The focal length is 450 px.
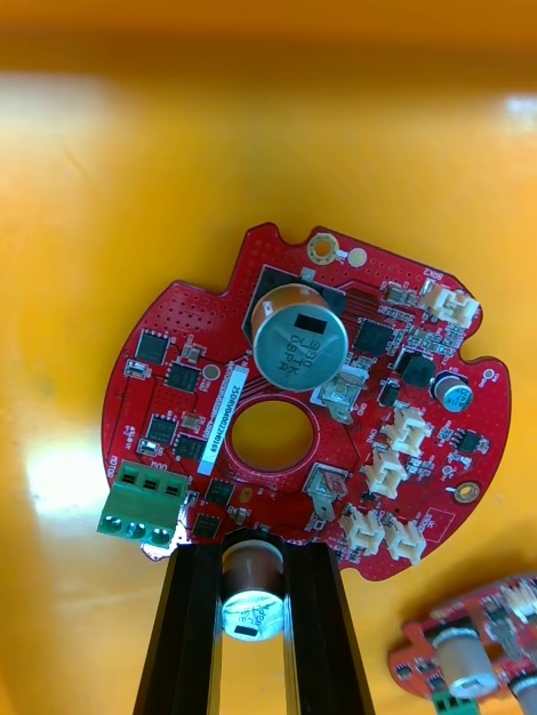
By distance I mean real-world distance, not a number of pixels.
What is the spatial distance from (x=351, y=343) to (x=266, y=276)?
0.083 feet

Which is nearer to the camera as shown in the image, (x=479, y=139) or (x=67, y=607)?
(x=479, y=139)

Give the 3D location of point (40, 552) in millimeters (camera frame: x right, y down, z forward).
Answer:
(-59, 50, 114)

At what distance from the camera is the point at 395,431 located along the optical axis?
109mm

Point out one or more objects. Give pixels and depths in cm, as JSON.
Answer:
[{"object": "board", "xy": [368, 334], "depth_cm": 10.1}]

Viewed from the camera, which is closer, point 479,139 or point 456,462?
point 479,139

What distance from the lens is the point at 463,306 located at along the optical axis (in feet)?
0.330

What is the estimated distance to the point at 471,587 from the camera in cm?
16.5

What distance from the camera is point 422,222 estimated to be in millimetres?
96

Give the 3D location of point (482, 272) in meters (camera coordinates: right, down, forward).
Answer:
(0.050, -0.020, 0.105)

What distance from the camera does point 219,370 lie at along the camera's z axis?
95 millimetres

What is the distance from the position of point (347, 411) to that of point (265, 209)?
4.9 centimetres

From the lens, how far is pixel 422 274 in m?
0.098

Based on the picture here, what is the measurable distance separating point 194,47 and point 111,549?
116mm

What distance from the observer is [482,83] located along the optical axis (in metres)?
0.086

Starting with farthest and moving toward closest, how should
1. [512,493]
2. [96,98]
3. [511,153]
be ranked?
[512,493]
[511,153]
[96,98]

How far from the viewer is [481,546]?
0.155m

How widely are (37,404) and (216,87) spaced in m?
0.073
